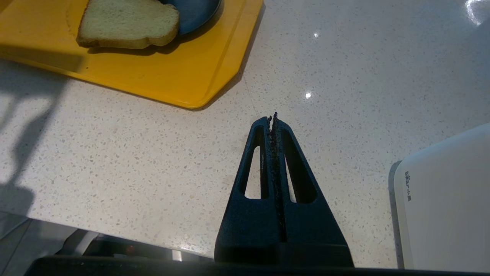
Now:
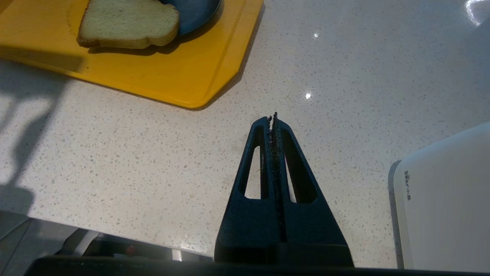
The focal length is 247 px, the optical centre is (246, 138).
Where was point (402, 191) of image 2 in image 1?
[402, 192]
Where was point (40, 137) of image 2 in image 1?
[39, 137]
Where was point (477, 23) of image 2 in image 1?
[478, 23]
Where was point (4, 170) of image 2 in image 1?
[4, 171]
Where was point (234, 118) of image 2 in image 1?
[234, 118]
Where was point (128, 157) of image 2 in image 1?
[128, 158]
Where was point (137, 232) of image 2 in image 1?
[137, 232]
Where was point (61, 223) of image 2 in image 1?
[60, 223]
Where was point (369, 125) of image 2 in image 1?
[369, 125]
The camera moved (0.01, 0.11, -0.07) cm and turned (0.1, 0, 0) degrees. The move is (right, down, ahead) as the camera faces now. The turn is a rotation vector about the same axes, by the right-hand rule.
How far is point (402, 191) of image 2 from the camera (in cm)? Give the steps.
Match in image 1: (402, 192)
Lens distortion: small
Without the rotation = (402, 192) rotated by (-0.1, 0, 0) degrees = (402, 192)
Shift in y = 192 - 191 = 1 px, too small to triangulate
Estimated depth ≈ 28.5 cm
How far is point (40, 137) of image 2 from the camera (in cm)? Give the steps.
Match in image 1: (39, 137)
Lens distortion: small
Without the rotation = (39, 137) rotated by (-0.1, 0, 0) degrees = (39, 137)
Shift in x = 39 - 40 = -1 px, too small to triangulate
Estimated depth ≈ 30.1 cm
